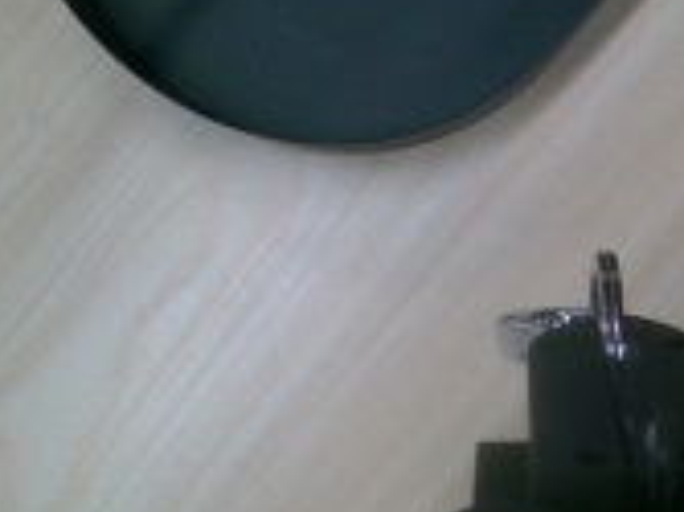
Question: distance from camera to the tray seen at 333,47? Answer in cm.
Answer: It's roughly 25.3 cm from the lens.

Question: distance from camera to pixel 333,337? Answer in cm.
Answer: That's 25.6 cm.

Question: Distance from camera to pixel 342,313: does it exceed 16 cm? Reply YES or NO.
Answer: YES

Question: what depth is pixel 530,34 at
Answer in cm.
Answer: Its depth is about 24.6 cm.

